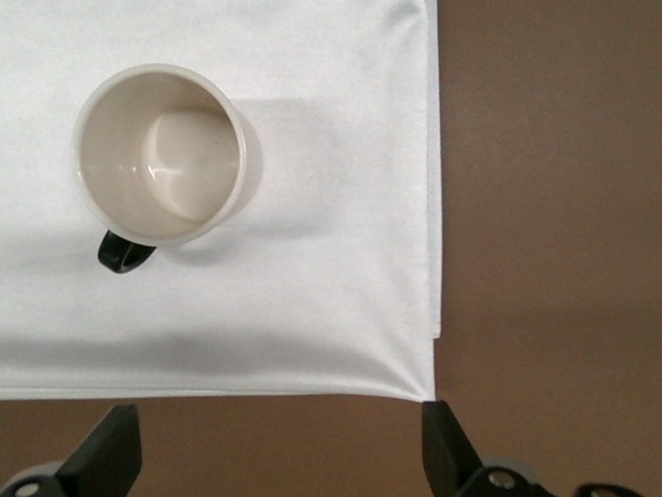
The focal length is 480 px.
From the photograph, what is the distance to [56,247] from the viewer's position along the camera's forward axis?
33.7 centimetres

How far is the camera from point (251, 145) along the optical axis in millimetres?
323

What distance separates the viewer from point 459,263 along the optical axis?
342 mm

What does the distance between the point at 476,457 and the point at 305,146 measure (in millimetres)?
246

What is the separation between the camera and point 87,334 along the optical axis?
1.115 feet

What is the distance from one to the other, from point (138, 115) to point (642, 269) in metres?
0.356

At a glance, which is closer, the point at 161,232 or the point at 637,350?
the point at 161,232

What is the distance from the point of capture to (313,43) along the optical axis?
1.041ft

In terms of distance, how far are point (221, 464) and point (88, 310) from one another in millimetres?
152

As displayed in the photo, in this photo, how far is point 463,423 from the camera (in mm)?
358

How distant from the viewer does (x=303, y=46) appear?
31.8 centimetres

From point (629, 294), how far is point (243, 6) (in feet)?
1.092

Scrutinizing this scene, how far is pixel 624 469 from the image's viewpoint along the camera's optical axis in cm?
36.1

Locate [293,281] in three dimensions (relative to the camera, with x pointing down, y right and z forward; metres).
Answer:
(0.023, -0.027, 0.335)

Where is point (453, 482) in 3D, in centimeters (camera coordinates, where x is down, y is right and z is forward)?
(5.7, 3.0, 11.8)

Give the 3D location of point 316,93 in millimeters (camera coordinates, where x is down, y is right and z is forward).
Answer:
(-105, -10, 322)

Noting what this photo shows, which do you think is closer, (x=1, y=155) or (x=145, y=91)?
(x=145, y=91)

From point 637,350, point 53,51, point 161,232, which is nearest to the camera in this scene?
point 161,232

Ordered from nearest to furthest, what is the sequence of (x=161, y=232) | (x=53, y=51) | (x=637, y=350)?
(x=161, y=232), (x=53, y=51), (x=637, y=350)

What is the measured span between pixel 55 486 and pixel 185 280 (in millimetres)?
236

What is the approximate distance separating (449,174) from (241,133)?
0.149 m

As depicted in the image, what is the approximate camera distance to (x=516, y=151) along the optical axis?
1.086 ft

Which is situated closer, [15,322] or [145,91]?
[145,91]
